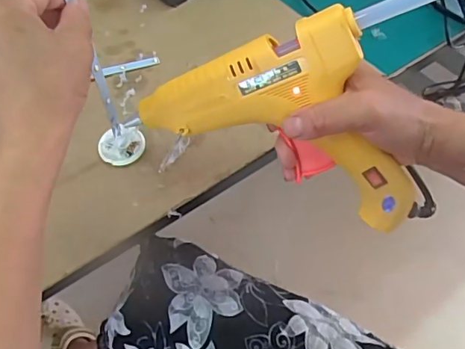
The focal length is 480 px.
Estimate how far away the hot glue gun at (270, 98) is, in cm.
33.8
